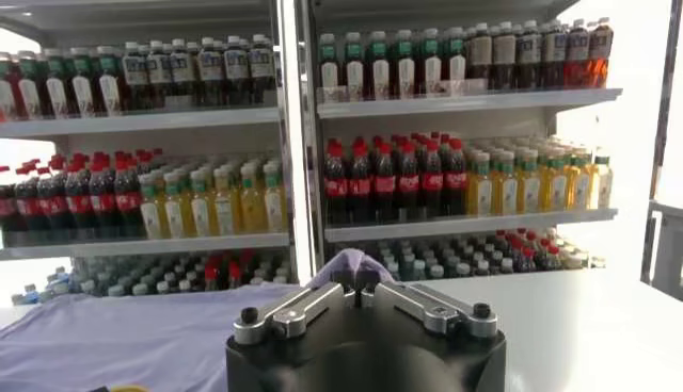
Work out how far the surface at (127, 270) is from the surface at (200, 258). [millimeters] Somewhere around 233 millimetres.
Give me the depth of the surface at (433, 165). [millimeters] The depth is 1015 millimetres.
I want to know how far the surface at (155, 134) is from the camera. [millimeters] Depth: 1296 millimetres.
Does the camera see the surface at (127, 270) at a greater distance than the surface at (32, 227)? yes
Find the depth of the surface at (101, 109). [millimeters] It's 1004 millimetres away.
